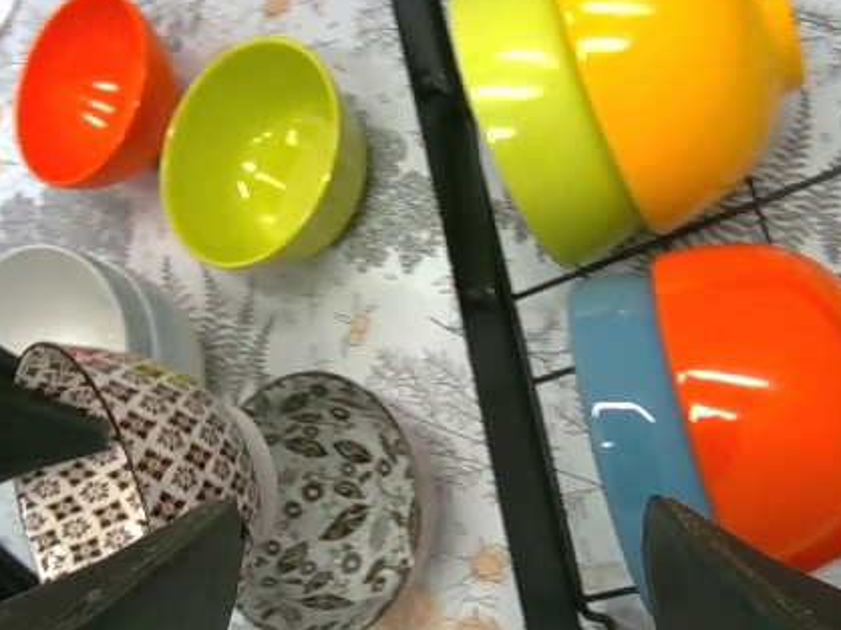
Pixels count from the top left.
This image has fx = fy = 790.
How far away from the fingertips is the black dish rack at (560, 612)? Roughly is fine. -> About 15 cm.
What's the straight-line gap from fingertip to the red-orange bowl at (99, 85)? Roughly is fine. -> About 43 cm.
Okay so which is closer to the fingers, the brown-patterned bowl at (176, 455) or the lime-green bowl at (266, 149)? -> The brown-patterned bowl.
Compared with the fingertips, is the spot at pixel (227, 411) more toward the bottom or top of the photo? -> Top.
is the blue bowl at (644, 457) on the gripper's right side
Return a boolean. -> True
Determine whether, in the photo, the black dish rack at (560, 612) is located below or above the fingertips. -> Below.
